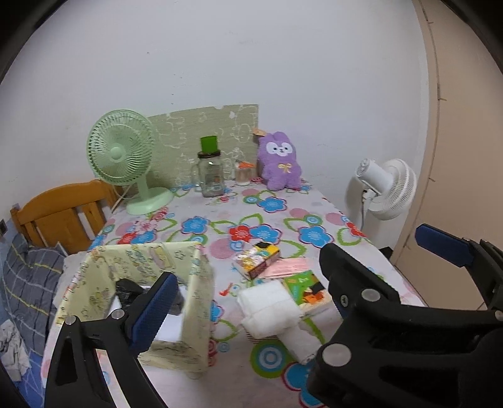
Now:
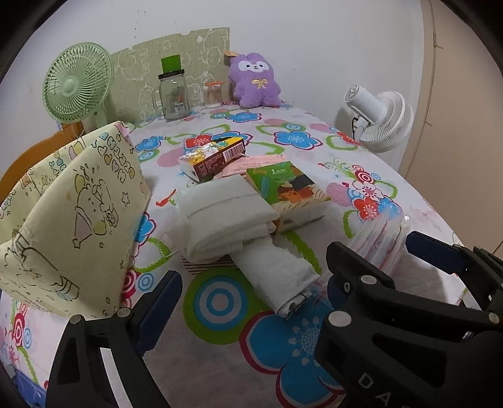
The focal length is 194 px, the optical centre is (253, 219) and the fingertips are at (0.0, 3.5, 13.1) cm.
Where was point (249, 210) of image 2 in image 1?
[286, 310]
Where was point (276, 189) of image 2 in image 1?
[301, 293]
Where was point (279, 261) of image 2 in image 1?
[303, 338]
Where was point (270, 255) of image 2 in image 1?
[298, 335]
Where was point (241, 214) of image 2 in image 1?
[283, 313]
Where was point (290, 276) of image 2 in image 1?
[308, 346]
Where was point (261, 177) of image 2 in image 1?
[293, 285]
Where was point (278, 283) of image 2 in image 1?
[302, 349]
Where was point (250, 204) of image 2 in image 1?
[287, 306]
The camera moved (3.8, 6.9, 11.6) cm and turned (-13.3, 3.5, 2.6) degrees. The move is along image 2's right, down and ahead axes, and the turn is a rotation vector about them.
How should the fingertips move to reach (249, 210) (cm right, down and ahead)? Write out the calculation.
Match in image 1: (286, 310)
Lens distortion: too large to triangulate
Depth by eye ≈ 14.1 cm
Right of the camera = (x − centre x) × depth / focal length = (249 − 253) × 14.1 / 194 = -0.3 cm
Down from the camera = (y − centre y) × depth / focal length = (210 − 219) × 14.1 / 194 = -0.7 cm
Offset = (right, down, depth) − fingertips = (-0.3, -0.7, 14.1) − (0.0, 3.5, 13.1) = (-0.3, -4.2, 1.0) cm
Would the fingertips close on that exact spot? no
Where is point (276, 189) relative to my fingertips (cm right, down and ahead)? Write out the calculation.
Match in image 1: (301, 293)
Lens distortion: too large to triangulate
Depth by eye ≈ 16.7 cm
Right of the camera = (x − centre x) × depth / focal length = (276 − 253) × 16.7 / 194 = 2.0 cm
Down from the camera = (y − centre y) × depth / focal length = (189 − 219) × 16.7 / 194 = -2.6 cm
Offset = (right, down, depth) − fingertips = (2.0, -2.6, 16.7) − (0.0, 3.5, 13.1) = (2.0, -6.1, 3.6) cm
Would the fingertips close on that exact spot? no
